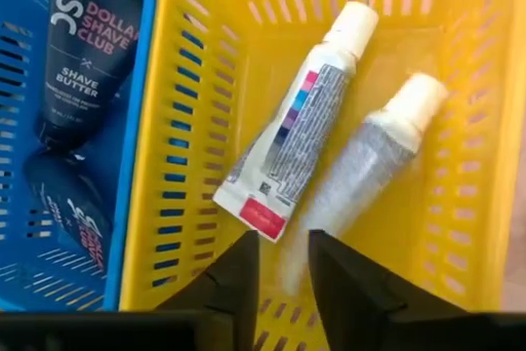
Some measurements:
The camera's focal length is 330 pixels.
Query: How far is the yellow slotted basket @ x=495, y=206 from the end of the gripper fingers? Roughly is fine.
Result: Roughly 6 cm.
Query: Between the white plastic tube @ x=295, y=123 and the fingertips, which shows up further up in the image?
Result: The white plastic tube @ x=295, y=123 is further up in the image.
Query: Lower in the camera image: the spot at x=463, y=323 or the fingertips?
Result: In the camera image, the spot at x=463, y=323 appears lower than the fingertips.
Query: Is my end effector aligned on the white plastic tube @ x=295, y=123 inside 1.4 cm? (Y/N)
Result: N
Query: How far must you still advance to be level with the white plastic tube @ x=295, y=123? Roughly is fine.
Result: The white plastic tube @ x=295, y=123: 4 cm.
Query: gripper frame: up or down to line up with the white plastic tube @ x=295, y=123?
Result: Shift up.
